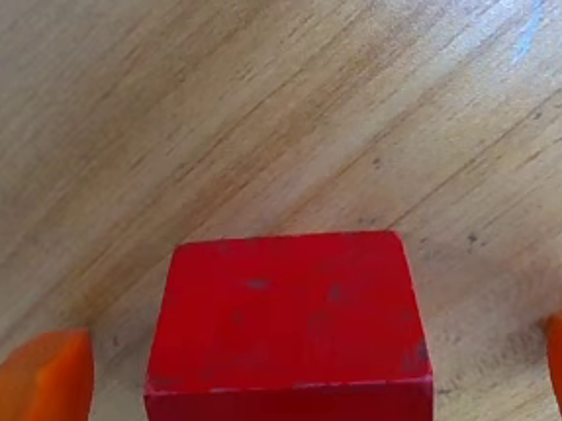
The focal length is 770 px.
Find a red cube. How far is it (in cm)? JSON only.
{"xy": [290, 374], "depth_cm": 10.3}
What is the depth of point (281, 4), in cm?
11.4
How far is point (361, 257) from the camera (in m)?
0.127
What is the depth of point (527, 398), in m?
0.159
